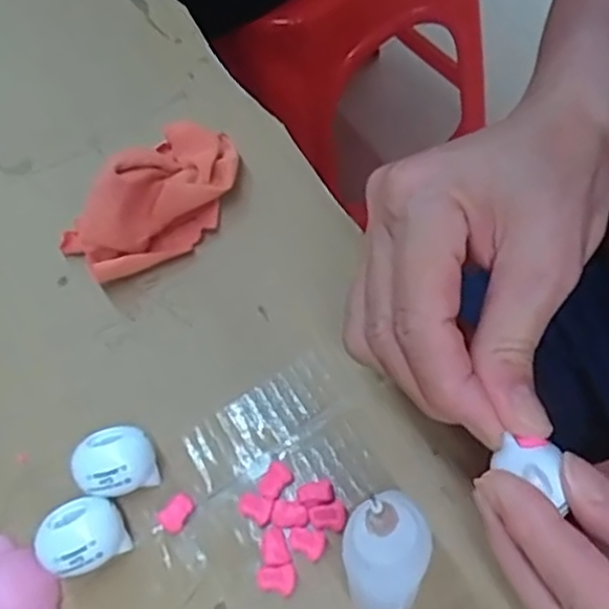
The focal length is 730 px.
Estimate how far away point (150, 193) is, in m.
0.271
